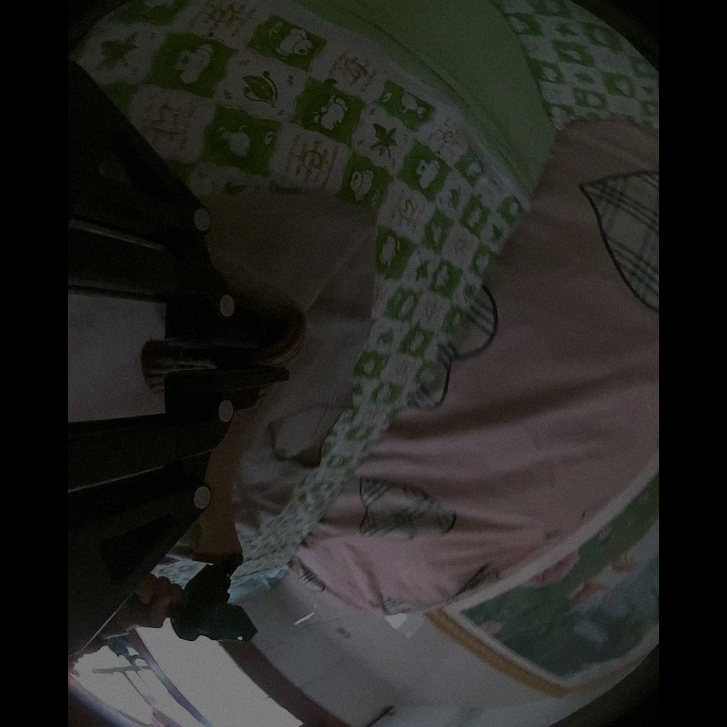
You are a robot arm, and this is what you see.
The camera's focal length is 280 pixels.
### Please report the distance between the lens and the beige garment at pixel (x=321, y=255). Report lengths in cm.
17.3 cm

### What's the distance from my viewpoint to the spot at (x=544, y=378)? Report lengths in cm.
27.1 cm

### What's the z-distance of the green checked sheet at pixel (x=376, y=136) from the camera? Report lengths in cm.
15.2 cm

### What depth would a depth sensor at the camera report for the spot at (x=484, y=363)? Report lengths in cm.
33.0 cm

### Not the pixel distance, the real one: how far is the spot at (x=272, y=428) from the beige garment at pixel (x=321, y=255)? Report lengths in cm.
19.1 cm

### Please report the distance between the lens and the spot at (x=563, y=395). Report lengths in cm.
25.2 cm

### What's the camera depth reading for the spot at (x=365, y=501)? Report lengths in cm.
50.6 cm

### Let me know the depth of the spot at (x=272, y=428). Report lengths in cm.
28.4 cm

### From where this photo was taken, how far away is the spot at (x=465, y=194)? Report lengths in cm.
22.5 cm

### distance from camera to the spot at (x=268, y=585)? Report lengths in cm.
129.8 cm

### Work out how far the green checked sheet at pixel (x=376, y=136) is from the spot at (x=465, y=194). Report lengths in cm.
11.8 cm

